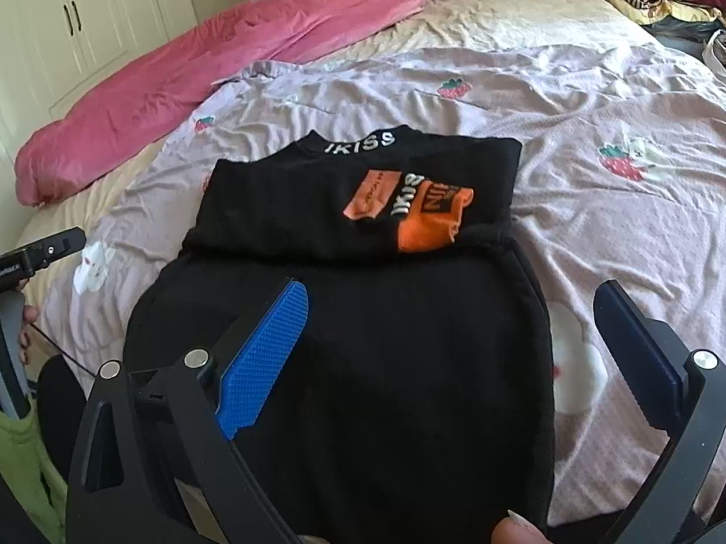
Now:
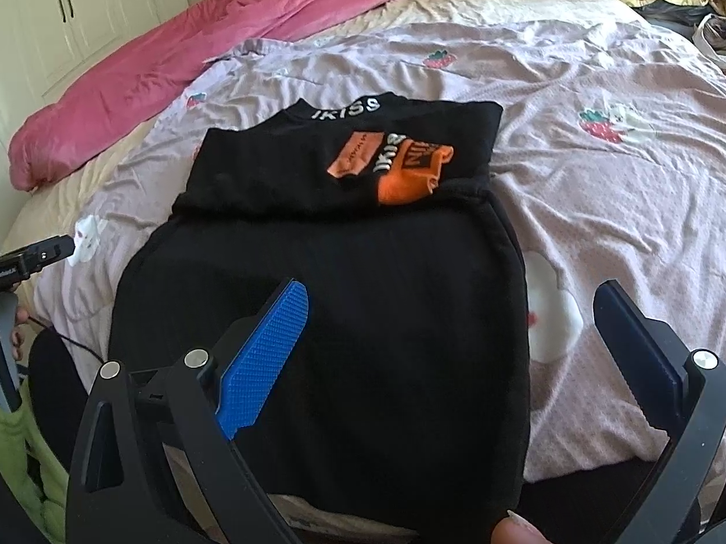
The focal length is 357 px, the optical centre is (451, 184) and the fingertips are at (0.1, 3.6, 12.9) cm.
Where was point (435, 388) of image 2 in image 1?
[460, 442]
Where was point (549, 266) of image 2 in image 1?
[574, 318]
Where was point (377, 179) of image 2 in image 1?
[396, 224]
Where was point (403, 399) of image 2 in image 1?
[427, 451]
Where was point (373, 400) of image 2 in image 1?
[395, 452]
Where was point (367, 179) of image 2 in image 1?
[386, 223]
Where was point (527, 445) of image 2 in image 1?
[550, 494]
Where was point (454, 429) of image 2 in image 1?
[479, 481]
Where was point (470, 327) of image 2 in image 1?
[495, 382]
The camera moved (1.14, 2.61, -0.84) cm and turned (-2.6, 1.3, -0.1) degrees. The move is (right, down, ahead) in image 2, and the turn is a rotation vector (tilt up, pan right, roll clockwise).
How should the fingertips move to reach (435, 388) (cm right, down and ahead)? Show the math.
Same point in image 1: (460, 442)
Lens distortion: too large to triangulate
Depth by eye ≈ 19.5 cm
Right of the camera ≈ -1.0 cm
Down from the camera ≈ 12.7 cm
From the fingertips = (right, down, depth) − fingertips = (-1.0, 12.7, 19.5) − (0.1, 3.6, 12.9) = (-1.1, 9.1, 6.6) cm
Would the fingertips close on that exact spot? no
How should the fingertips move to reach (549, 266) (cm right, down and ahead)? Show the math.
Same point in image 1: (574, 318)
Lens distortion: too large to triangulate
Depth by eye ≈ 24.8 cm
Right of the camera ≈ 7.1 cm
Down from the camera ≈ 6.0 cm
From the fingertips = (right, down, depth) − fingertips = (7.1, 6.0, 24.8) − (0.1, 3.6, 12.9) = (7.0, 2.4, 11.9) cm
Would the fingertips close on that exact spot? no
